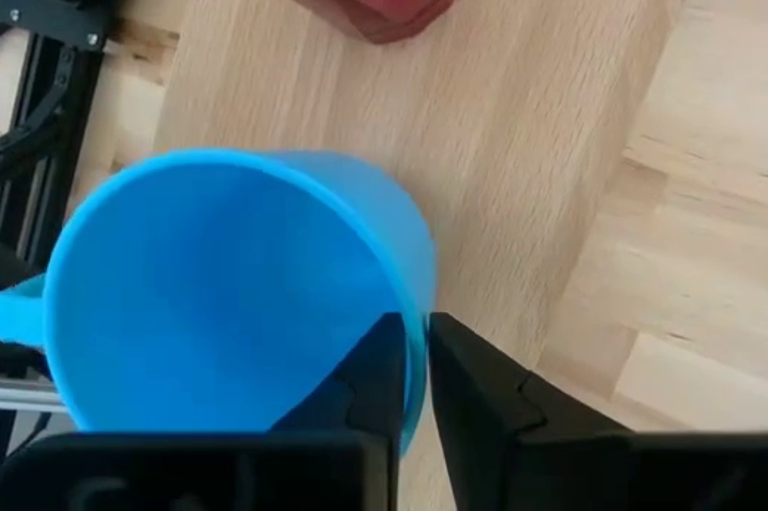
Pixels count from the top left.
Would a coin placed midway between the handle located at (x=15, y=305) and the tall dark red ribbed tumbler be on the right of the tall dark red ribbed tumbler in the photo? no
If each half of the frame held a separate inventory, which half's inventory, left or right, would be missing the blue mug? right
Would you disagree or agree with calling it a mistake to say the blue mug is left of the gripper from the camera's view? disagree
From the camera's view, to catch the handle before it topples sideways into the tall dark red ribbed tumbler, put the support on its left or right side? right
Rotating the picture 90 degrees counterclockwise, which would sit farther right, the tall dark red ribbed tumbler or the handle? the handle
